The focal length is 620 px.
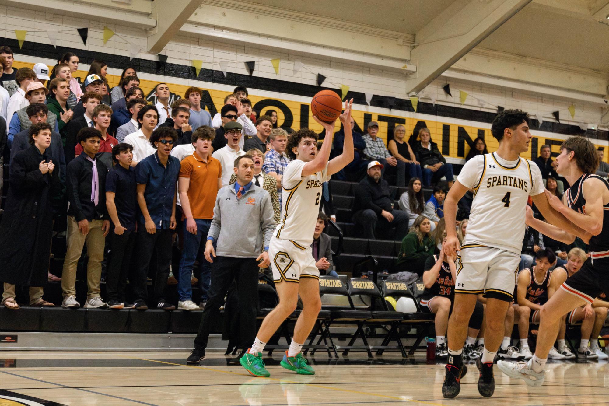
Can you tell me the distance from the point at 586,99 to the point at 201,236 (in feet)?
41.1

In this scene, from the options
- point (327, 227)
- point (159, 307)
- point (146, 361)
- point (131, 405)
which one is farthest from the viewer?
point (327, 227)

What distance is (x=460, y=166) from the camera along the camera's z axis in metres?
14.8

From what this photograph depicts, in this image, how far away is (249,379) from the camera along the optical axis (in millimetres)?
4371

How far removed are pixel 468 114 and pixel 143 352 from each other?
10.8m

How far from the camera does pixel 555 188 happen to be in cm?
1233

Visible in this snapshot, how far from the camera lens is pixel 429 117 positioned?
14375 mm

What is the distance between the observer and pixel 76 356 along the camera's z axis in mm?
5668

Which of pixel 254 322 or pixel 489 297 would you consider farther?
pixel 254 322

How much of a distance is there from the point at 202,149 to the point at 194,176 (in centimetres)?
32

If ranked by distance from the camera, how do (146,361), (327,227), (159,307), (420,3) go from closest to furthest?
(146,361) → (159,307) → (327,227) → (420,3)

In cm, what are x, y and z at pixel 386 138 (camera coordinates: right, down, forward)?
(184, -143, 1374)

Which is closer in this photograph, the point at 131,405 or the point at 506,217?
the point at 131,405

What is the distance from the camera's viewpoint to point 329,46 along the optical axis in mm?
12953

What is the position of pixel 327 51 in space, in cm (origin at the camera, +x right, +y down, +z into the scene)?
(48, -316, 1289)

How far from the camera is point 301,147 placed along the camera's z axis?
197 inches

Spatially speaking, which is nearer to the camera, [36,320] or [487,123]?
[36,320]

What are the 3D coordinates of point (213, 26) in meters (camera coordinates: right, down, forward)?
(-1.77, -3.41, 11.94)

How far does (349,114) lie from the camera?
15.4 feet

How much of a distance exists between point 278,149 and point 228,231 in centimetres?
250

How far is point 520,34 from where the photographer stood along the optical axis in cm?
1377

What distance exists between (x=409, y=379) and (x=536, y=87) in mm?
12060

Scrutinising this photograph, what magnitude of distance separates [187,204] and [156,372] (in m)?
2.61
